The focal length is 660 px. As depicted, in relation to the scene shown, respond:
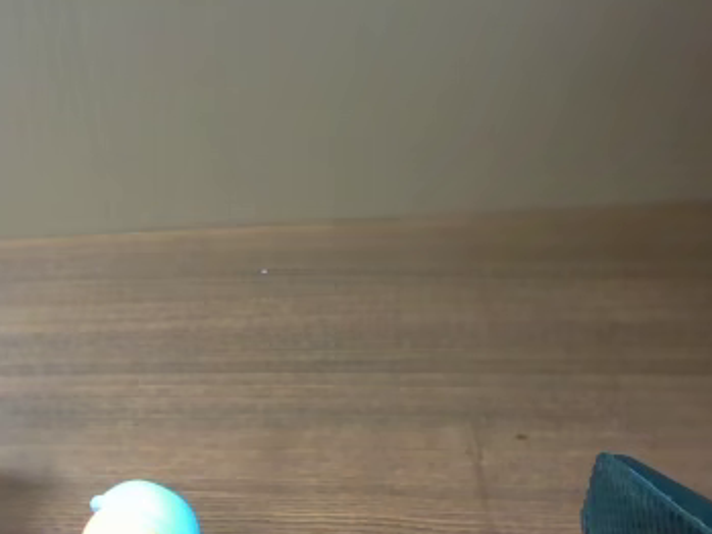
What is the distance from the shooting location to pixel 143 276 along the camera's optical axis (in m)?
0.542

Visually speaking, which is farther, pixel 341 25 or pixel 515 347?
pixel 341 25

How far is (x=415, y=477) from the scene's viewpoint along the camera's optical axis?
348mm

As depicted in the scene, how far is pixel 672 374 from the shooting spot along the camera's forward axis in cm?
42.1

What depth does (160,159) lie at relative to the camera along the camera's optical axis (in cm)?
59.5

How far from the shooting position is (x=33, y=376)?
42.3 cm

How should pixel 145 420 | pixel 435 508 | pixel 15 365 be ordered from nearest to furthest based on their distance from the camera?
pixel 435 508 → pixel 145 420 → pixel 15 365

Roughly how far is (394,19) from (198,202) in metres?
0.242

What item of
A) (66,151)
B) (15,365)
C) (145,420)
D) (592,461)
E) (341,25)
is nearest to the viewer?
(592,461)

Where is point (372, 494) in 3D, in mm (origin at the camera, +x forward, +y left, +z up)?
(338, -7, -113)

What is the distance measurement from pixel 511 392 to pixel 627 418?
6.1 cm

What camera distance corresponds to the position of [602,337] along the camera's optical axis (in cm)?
45.5

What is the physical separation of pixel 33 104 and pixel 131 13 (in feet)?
0.419

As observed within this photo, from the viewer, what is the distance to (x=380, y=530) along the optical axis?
31.8 cm

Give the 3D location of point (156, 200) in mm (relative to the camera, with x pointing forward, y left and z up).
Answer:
(614, 192, 64)

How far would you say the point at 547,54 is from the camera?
1.859ft

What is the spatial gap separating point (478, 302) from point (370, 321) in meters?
0.081

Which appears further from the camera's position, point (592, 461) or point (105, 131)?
point (105, 131)

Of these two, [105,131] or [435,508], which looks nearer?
[435,508]

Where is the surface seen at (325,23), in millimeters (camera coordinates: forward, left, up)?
(544, 26, 203)

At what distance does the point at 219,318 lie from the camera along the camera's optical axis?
482 mm

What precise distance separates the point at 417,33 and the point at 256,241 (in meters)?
0.226

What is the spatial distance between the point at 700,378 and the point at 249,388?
0.872 feet
